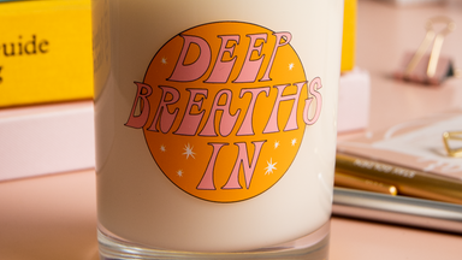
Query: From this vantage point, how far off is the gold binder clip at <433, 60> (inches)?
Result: 23.7 in or so.
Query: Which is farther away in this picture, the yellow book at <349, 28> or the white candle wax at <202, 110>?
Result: The yellow book, it's more distant.
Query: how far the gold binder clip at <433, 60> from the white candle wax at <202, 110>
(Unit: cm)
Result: Approximately 22.2 cm.
